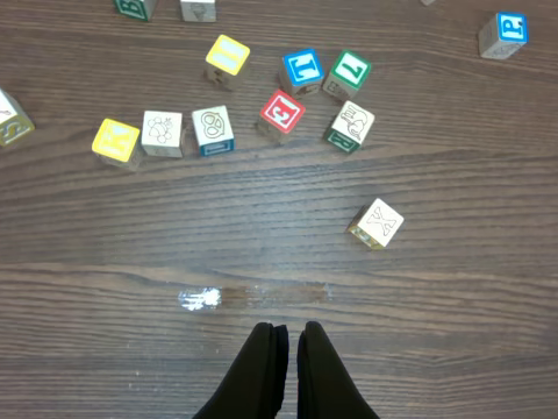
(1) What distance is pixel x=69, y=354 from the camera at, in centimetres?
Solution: Depth: 29.8 centimetres.
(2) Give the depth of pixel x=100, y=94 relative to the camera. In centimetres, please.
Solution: Around 33.7 centimetres.
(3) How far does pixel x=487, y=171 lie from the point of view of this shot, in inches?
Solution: About 14.6 inches from the camera.
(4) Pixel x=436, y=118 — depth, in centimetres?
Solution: That's 37.4 centimetres.
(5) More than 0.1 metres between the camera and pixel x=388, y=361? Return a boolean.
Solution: true
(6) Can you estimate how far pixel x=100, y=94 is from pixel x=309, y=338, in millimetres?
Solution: That's roughly 331 millimetres.
